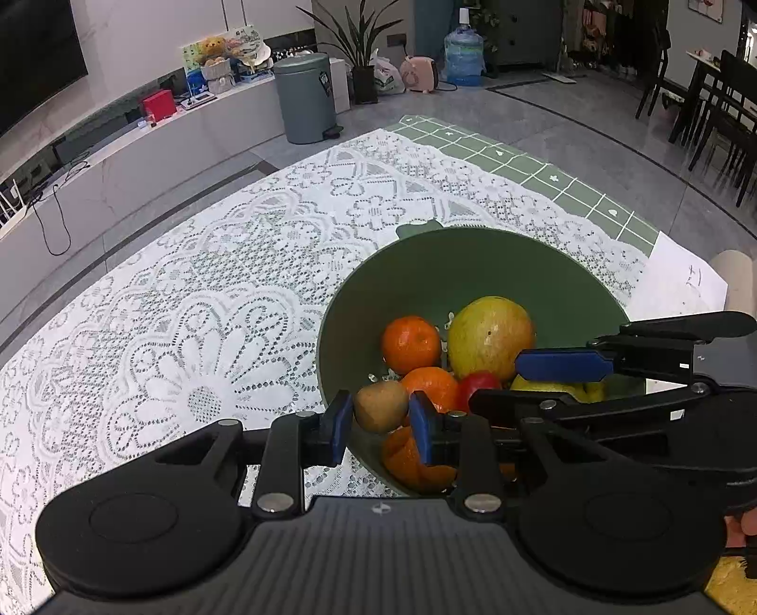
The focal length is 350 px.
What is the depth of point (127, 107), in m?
1.136
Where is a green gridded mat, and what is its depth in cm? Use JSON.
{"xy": [544, 175], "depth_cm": 44.3}
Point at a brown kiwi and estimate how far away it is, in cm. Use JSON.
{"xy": [380, 406], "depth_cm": 14.9}
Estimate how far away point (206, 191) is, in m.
1.277
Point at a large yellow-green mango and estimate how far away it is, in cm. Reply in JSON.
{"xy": [488, 335], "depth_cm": 21.9}
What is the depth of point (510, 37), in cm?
196.4
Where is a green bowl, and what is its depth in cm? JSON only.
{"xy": [426, 269], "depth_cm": 25.8}
